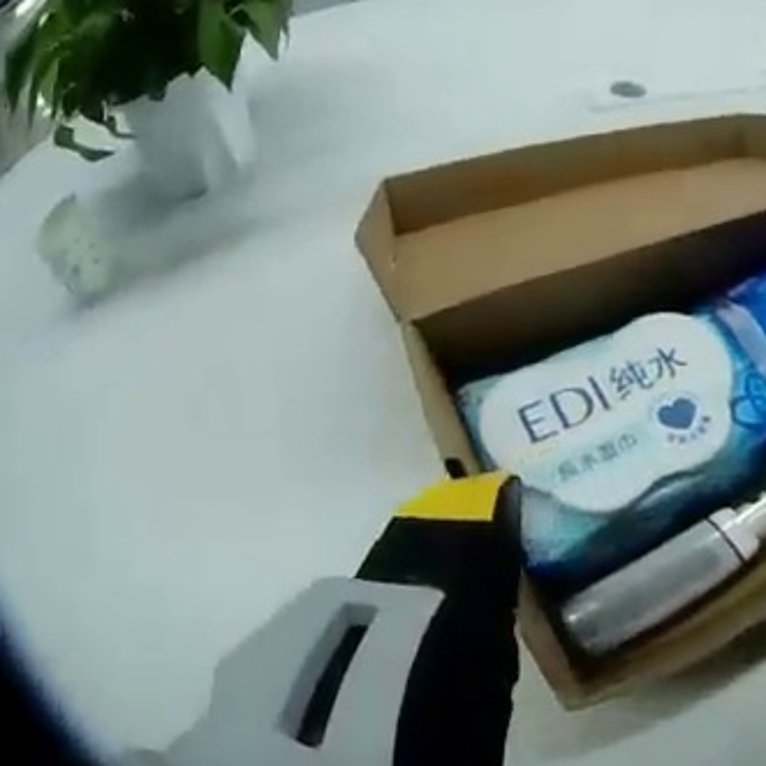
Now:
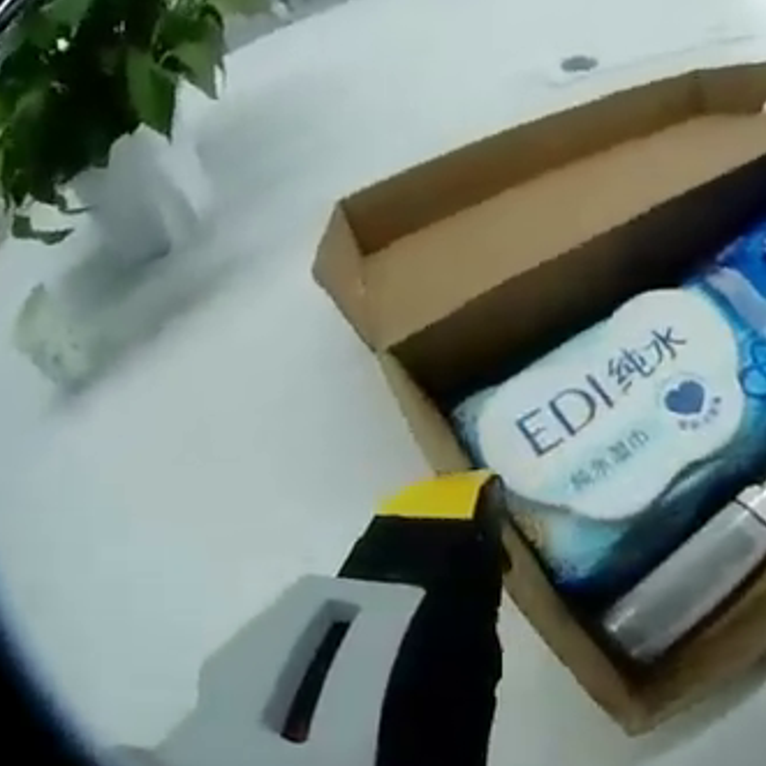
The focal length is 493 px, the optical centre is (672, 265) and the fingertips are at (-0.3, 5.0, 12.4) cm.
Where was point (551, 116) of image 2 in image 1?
[595, 136]
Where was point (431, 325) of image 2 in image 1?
[454, 306]
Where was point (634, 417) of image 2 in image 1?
[627, 422]
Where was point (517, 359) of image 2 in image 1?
[528, 353]
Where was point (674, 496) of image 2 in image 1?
[651, 501]
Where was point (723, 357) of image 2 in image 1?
[718, 383]
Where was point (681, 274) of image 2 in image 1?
[693, 302]
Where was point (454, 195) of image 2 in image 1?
[492, 194]
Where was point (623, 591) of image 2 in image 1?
[588, 583]
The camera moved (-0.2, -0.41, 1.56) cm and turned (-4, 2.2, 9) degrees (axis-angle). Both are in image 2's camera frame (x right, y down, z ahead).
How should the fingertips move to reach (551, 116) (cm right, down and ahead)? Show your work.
Match in image 1: (595, 136)
Lens distortion: small
With the camera's turn undone = (595, 136) rotated by (4, -2.2, -9) degrees = (551, 113)
Shift in y = 113 - 116 = -3 px, too small to triangulate
Estimated depth ≈ 32.9 cm
Right of the camera ≈ -8.5 cm
Down from the camera ≈ -10.5 cm
From the fingertips = (right, down, depth) - fingertips = (-8.5, -10.5, 32.9) - (-0.3, 5.0, 12.4) = (-8.2, -15.5, 20.5) cm
Would closing now pinch that exact spot? no
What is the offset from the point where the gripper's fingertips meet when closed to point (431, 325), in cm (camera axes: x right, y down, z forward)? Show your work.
Match in image 1: (454, 306)
Lens distortion: too large to triangulate
Estimated depth ≈ 16.4 cm
Right of the camera ≈ -8.8 cm
Down from the camera ≈ 2.2 cm
From the fingertips = (right, down, depth) - fingertips = (-8.8, 2.2, 16.4) - (-0.3, 5.0, 12.4) = (-8.5, -2.8, 4.0) cm
Would closing now pinch that exact spot? no
